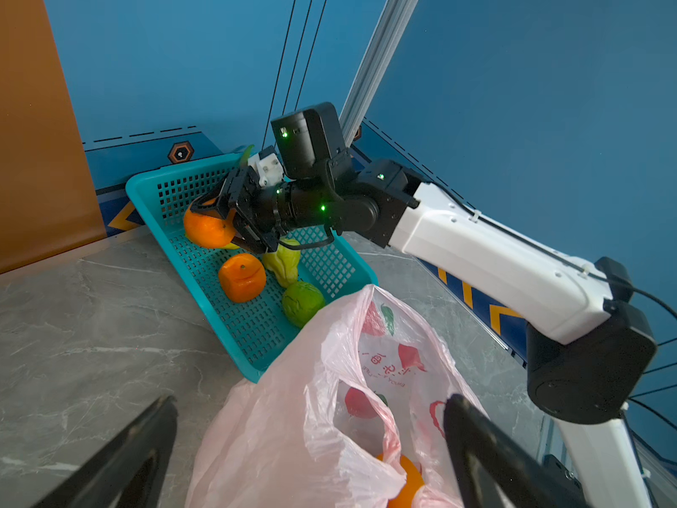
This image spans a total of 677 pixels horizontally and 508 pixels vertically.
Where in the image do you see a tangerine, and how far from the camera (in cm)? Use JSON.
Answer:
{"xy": [205, 230], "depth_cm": 39.0}

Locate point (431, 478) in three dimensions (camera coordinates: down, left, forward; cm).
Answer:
(22.8, -9.9, 32.5)

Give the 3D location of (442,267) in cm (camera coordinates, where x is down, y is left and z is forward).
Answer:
(1.2, -10.0, 29.1)

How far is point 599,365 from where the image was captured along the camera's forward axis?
0.819 ft

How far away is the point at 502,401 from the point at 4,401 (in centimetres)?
75.5

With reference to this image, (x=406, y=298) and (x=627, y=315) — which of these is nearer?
(x=627, y=315)

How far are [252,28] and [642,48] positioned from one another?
57.5 cm

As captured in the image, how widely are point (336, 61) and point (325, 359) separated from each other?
59.6 centimetres

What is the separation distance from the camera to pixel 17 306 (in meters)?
0.333

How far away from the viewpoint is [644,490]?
298 millimetres

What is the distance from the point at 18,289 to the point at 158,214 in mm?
198

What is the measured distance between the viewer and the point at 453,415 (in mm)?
96

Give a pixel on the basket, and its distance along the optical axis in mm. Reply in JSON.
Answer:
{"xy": [143, 194], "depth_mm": 409}

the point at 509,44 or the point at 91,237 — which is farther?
the point at 509,44

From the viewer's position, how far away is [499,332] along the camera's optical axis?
29.69 inches

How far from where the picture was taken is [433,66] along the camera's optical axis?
620 mm

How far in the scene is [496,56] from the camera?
0.555 m

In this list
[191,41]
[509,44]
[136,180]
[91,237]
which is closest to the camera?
[191,41]

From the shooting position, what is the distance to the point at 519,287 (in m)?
0.267
